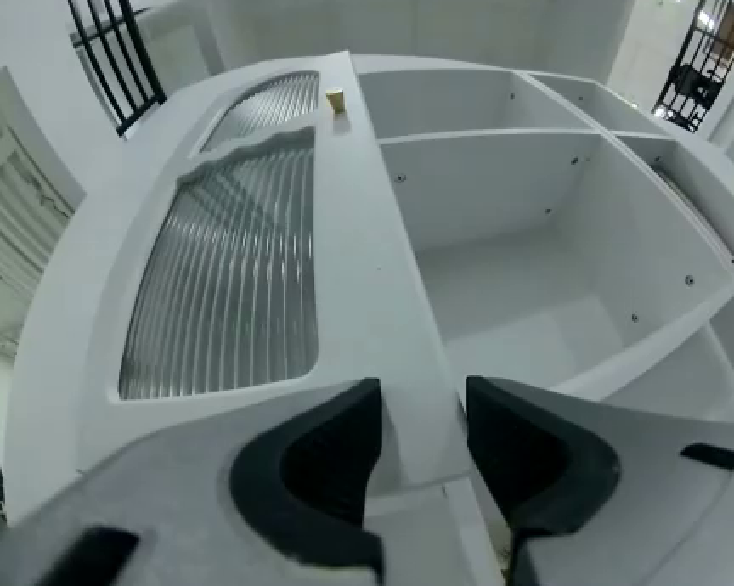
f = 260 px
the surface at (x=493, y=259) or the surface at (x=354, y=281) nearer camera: The surface at (x=354, y=281).
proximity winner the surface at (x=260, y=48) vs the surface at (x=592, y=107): The surface at (x=592, y=107).
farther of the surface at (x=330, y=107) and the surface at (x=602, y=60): The surface at (x=602, y=60).
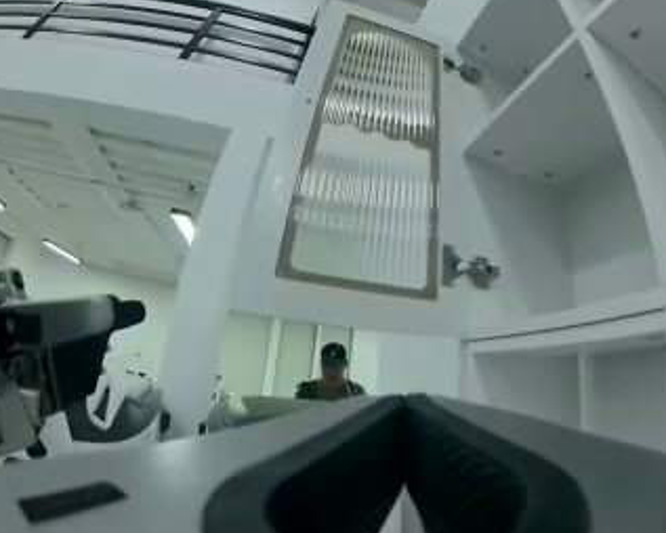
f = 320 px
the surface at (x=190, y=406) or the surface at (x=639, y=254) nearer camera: The surface at (x=639, y=254).
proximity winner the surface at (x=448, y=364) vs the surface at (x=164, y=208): The surface at (x=448, y=364).
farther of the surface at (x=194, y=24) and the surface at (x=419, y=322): The surface at (x=194, y=24).
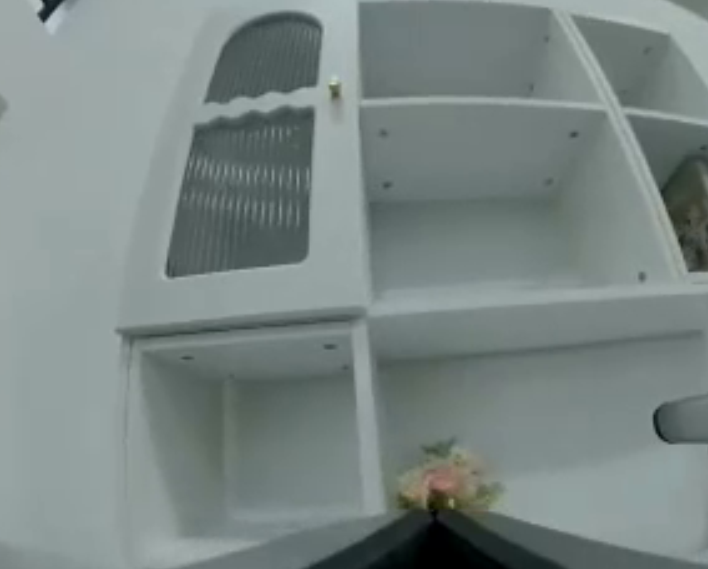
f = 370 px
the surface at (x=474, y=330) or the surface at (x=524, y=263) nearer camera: The surface at (x=474, y=330).
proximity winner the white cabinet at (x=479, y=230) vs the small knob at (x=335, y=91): The small knob.
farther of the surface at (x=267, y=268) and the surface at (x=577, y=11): The surface at (x=577, y=11).
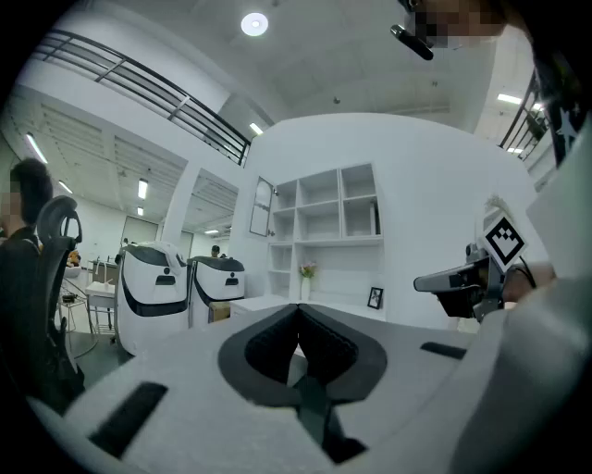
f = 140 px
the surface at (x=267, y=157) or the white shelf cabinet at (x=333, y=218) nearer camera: The white shelf cabinet at (x=333, y=218).
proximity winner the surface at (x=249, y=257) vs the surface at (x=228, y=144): The surface at (x=249, y=257).
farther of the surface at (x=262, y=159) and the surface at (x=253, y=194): The surface at (x=262, y=159).
